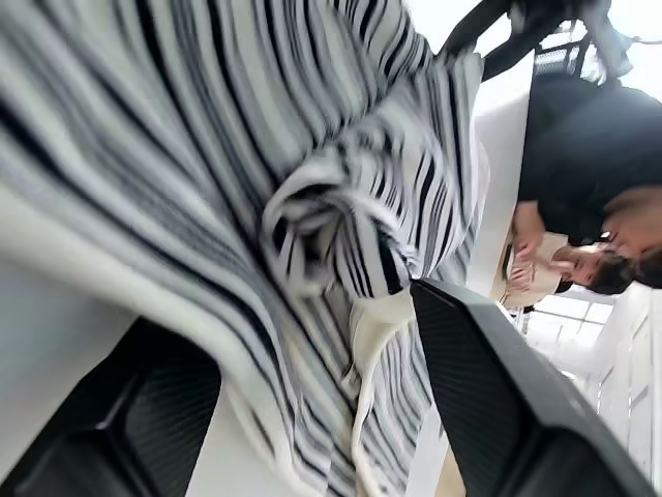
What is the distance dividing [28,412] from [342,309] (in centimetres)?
8.7

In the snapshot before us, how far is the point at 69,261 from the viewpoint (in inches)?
2.55

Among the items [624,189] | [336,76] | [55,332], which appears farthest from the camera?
[624,189]

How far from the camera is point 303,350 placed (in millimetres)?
108

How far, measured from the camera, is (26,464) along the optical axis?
43mm

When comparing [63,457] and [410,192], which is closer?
[63,457]

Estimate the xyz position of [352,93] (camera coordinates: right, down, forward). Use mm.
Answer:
(8, -59, 107)

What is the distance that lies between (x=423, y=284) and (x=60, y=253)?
0.084 meters

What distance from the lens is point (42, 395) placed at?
66 millimetres

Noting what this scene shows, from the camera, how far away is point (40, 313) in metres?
0.065

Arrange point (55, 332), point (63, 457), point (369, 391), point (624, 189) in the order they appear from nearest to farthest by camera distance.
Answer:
1. point (63, 457)
2. point (55, 332)
3. point (369, 391)
4. point (624, 189)

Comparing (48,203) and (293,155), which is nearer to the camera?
(48,203)

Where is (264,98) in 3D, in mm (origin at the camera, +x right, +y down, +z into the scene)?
(-17, -45, 84)

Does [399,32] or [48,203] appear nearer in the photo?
[48,203]

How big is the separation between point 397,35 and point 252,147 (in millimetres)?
82

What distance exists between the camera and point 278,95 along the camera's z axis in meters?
0.087

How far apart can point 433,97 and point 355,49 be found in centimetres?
4.0

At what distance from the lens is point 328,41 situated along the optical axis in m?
0.097

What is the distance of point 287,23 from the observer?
0.086 meters

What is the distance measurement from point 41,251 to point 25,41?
0.127 feet

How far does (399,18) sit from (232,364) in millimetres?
132

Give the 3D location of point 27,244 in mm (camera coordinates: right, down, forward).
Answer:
(-59, -4, 61)

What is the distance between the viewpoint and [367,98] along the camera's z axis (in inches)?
4.47
